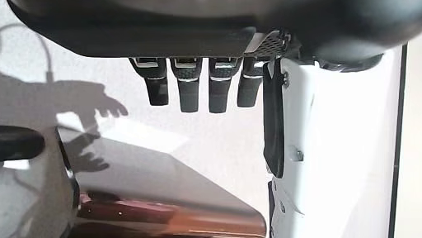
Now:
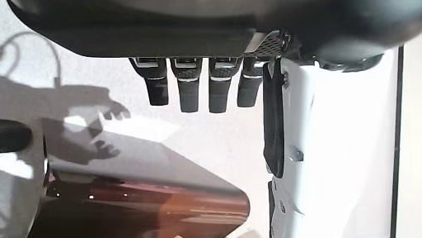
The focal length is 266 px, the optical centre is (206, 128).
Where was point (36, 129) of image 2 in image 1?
[48, 138]
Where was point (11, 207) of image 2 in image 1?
[18, 216]
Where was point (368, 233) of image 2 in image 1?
out of view
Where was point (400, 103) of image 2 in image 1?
[400, 121]
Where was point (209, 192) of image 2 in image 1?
[226, 212]
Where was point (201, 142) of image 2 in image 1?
[208, 155]
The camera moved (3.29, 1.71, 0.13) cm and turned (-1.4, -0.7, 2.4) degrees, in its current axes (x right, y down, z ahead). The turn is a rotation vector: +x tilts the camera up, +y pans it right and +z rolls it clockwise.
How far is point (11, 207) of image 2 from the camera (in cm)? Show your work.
Match in image 1: (18, 216)
Lens distortion: small
Without the rotation = (18, 216) rotated by (1.4, 0.7, -2.4) degrees = (28, 216)
Disparity in x = 28 - 11 = 17 px
Pixels from centre = 28 - 206 = -178 px
Depth = (focal length * move right - pixels from centre * move ahead) / disparity = (266 * 3.29 - (-178) * 0.13) / 17 = (875.14 - (-23.14)) / 17 = 898.28 / 17 = 52.8 cm
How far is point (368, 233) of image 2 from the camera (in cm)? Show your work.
Match in image 1: out of view, so can't triangulate
Depth: about 158.2 cm
